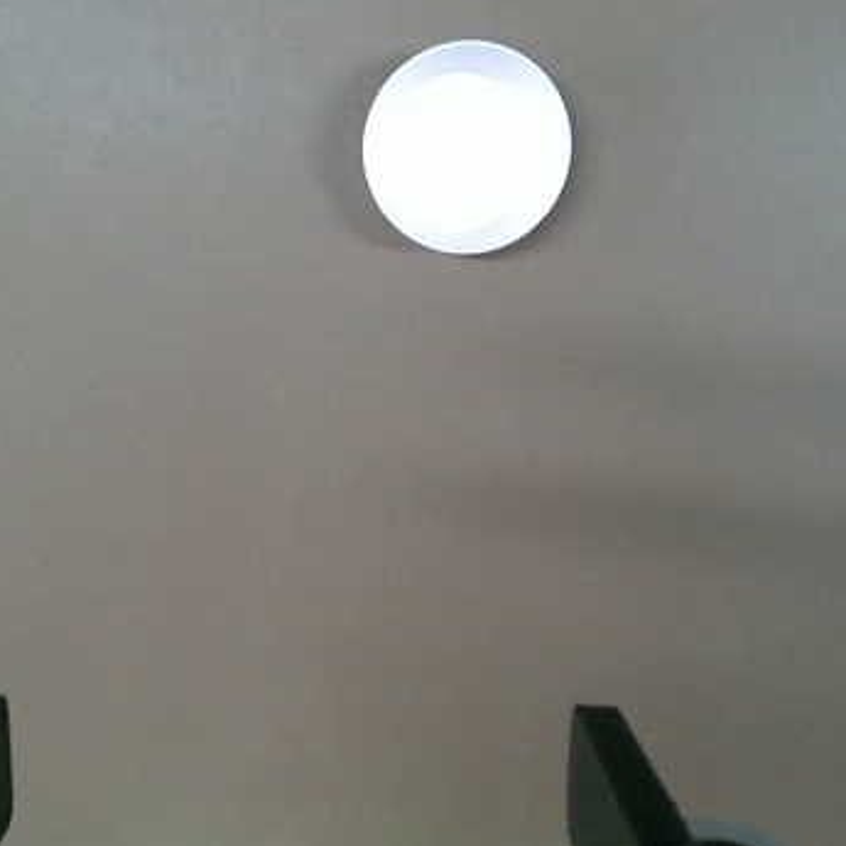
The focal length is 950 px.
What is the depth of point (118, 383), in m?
0.63
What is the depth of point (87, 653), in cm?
66.9
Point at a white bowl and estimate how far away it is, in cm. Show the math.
Location: (467, 126)
Endpoints: (467, 40), (467, 253)
Span in the image = 253 - 40 = 213 px
Real span ≈ 12.6 cm
Distance from the camera = focal length × real span / span in the image = 950 × 12.6 / 213 = 56.2 cm
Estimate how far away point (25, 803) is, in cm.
69.6
